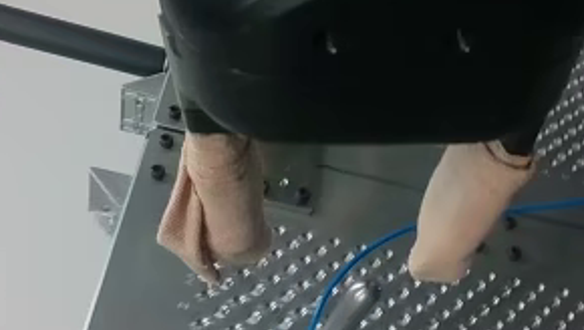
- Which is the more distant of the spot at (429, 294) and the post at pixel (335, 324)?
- Probably the spot at (429, 294).
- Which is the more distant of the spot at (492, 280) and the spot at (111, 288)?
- Probably the spot at (492, 280).
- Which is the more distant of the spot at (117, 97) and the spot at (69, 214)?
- Probably the spot at (117, 97).
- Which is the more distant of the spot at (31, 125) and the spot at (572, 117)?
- Probably the spot at (572, 117).
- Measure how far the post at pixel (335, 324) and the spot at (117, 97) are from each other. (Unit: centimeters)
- My estimate is 34 centimeters.
